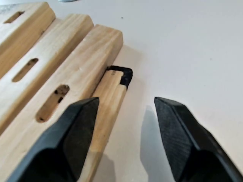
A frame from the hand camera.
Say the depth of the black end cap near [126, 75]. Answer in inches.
~4.7 inches
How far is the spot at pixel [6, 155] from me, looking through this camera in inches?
~3.0 inches
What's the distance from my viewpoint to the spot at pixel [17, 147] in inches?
~3.1 inches
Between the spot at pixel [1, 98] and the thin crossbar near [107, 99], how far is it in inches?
~3.5 inches
